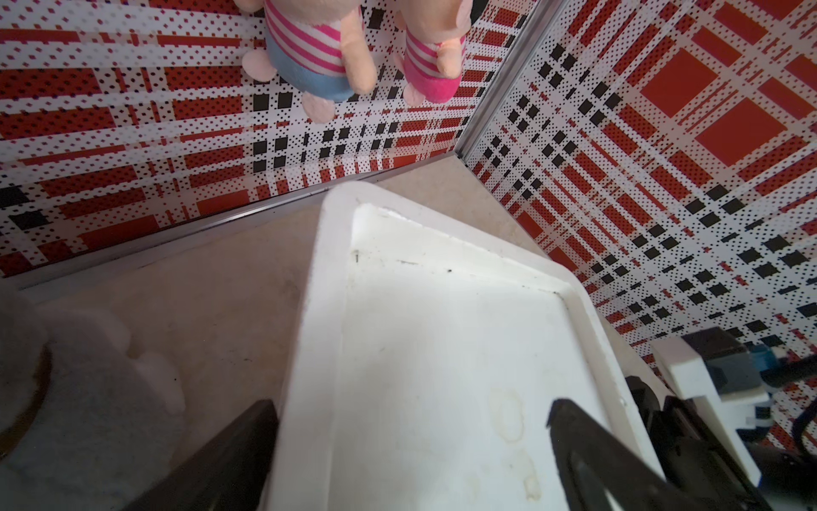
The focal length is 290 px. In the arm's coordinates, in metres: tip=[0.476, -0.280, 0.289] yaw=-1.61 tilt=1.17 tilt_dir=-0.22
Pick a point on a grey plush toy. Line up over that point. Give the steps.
Grey plush toy: at (92, 407)
Where the gripper would land: (393, 424)
Offset right in the image ~ -0.154 m
Offset up in the image ~ 0.022 m
Image right, in the arm's axes = (cos(yaw), sin(yaw)) = (cos(-1.61), sin(-1.61)) = (-0.039, -0.999)
Image up, in the arm's axes = (-sin(yaw), cos(yaw)) = (0.999, -0.039)
Move = offset right * image right + offset up * image up = -0.154 * (-0.039, -0.999) + 0.022 * (0.999, -0.039) = (0.028, 0.153) m
Goal = tip + move = (0.476, -0.280) + (0.028, 0.153) = (0.504, -0.127) m
Distance to move = sqrt(0.028**2 + 0.153**2) = 0.156 m
Lined up before the move (within 0.02 m)? 0.156 >= 0.02, so no
